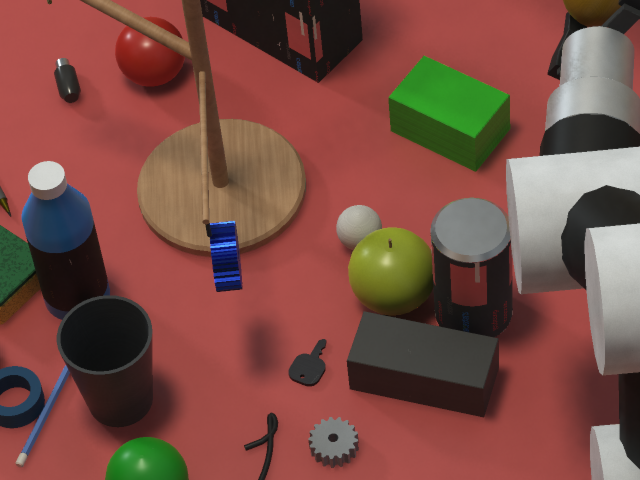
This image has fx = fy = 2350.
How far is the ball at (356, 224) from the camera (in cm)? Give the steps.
Actual size ≈ 3.8 cm
Opposite edges: (339, 237), (374, 211)
Size in pixels = √((374 - 339)² + (237 - 211)²) = 44 px
Depth = focal length · actual size / size in pixels = 2350 · 3.8 / 44 = 203.0 cm
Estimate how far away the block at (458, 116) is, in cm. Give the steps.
Actual size ≈ 10.4 cm
Opposite edges: (397, 87), (502, 138)
Size in pixels = √((502 - 397)² + (138 - 87)²) = 117 px
Depth = focal length · actual size / size in pixels = 2350 · 10.4 / 117 = 208.9 cm
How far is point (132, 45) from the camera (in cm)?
214.1
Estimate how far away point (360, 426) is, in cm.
194.2
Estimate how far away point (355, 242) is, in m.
2.026
